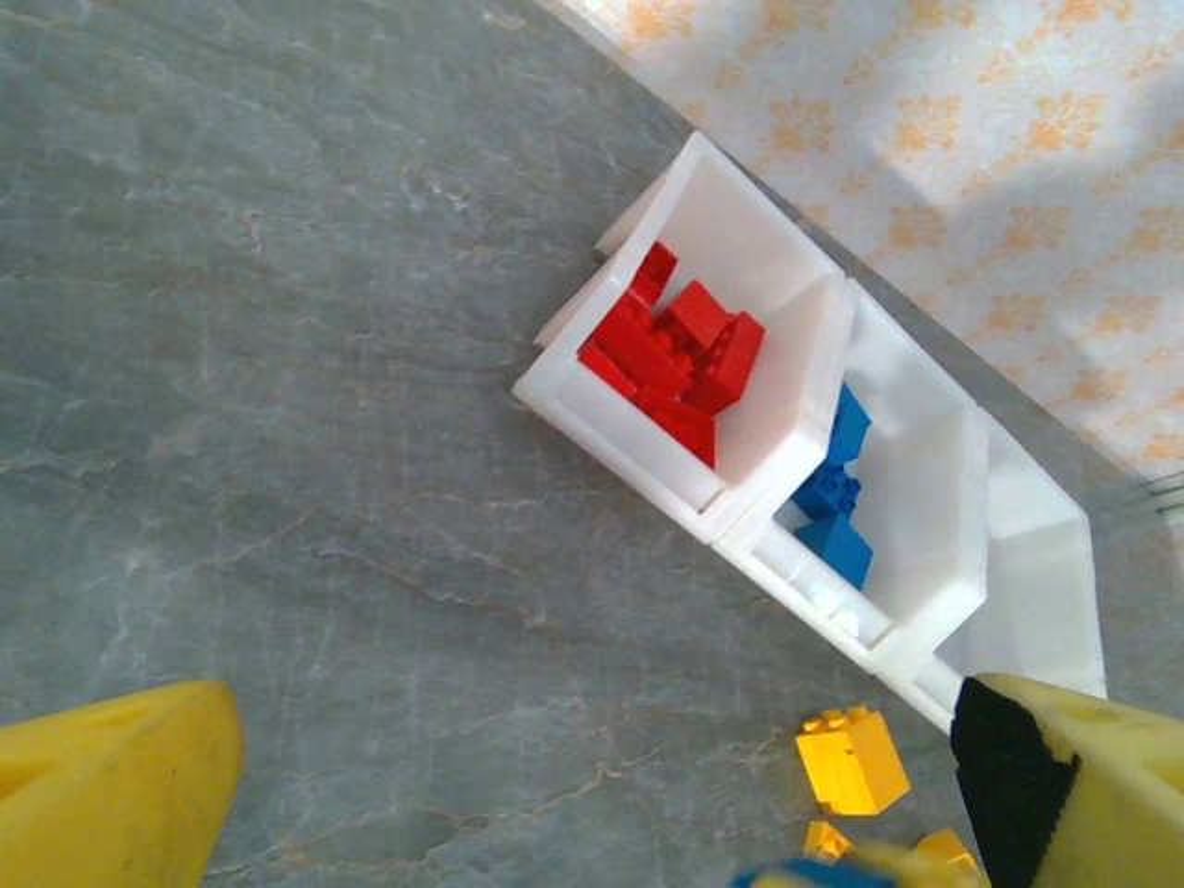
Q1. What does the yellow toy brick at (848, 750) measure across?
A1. around 45 millimeters

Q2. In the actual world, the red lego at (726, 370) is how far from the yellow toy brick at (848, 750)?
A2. around 198 millimeters

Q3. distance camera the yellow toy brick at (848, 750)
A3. around 343 millimeters

